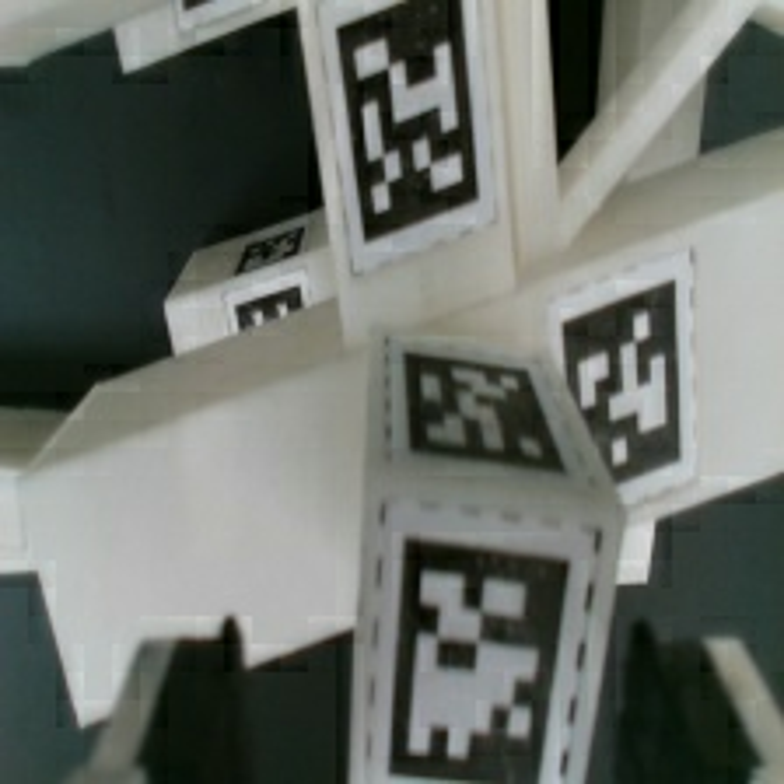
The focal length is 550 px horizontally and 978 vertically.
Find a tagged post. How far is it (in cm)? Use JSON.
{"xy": [474, 526], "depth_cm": 7.0}
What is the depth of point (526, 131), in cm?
10.1
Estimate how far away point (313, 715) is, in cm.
22.8
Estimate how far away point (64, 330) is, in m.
0.199
